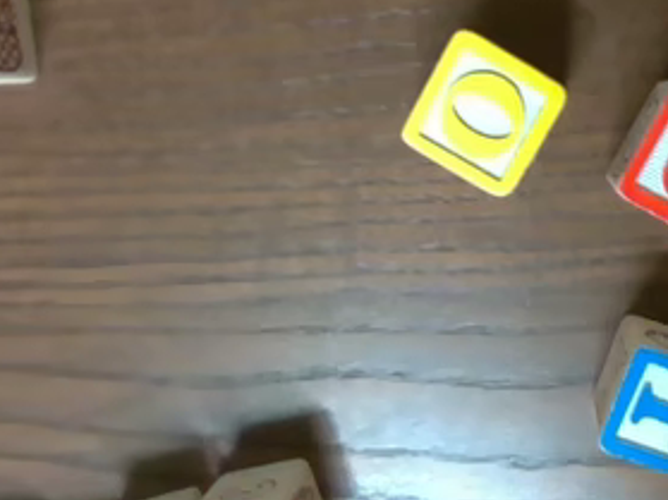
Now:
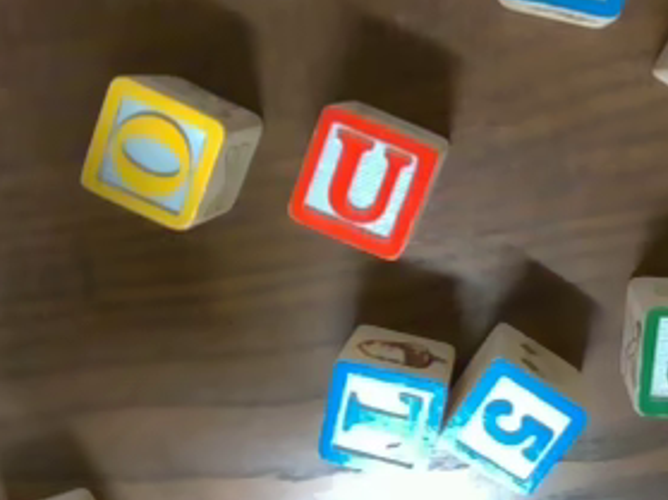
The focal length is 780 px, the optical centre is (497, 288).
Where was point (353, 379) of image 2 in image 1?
[651, 368]
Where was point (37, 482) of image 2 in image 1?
[255, 446]
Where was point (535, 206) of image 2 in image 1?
out of view
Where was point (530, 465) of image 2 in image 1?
out of view
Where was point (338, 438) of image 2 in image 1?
[624, 430]
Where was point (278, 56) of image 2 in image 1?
[591, 27]
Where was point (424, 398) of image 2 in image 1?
out of view
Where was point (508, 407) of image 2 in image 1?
out of view
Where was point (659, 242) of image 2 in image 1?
out of view
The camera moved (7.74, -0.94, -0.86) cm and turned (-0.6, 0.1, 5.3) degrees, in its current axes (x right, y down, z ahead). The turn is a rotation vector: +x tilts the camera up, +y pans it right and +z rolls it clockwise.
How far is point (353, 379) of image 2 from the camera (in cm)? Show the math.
Same point in image 1: (651, 368)
Lens distortion: small
Without the rotation = (651, 368) rotated by (0.6, -0.1, -5.3) degrees = (656, 345)
Shift in x = 656 − 353 = 303 px
Pixels from centre = 656 − 497 = 159 px
Depth = (focal length × move right − pixels from centre × move ahead) / shift = (780 × 7.74 − 159 × (-0.86)) / 303 = (6037.2 − (-136.74)) / 303 = 6173.94 / 303 = 20.4 cm
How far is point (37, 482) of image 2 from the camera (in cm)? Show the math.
Same point in image 1: (255, 446)
Lens distortion: small
Without the rotation = (255, 446) rotated by (0.6, -0.1, -5.3) degrees = (269, 459)
Shift in x = 269 − 37 = 232 px
Pixels from centre = 269 − 497 = -228 px
Depth = (focal length × move right − pixels from centre × move ahead) / shift = (780 × 7.74 − (-228) × (-0.86)) / 232 = (6037.2 − 196.08) / 232 = 5841.12 / 232 = 25.2 cm
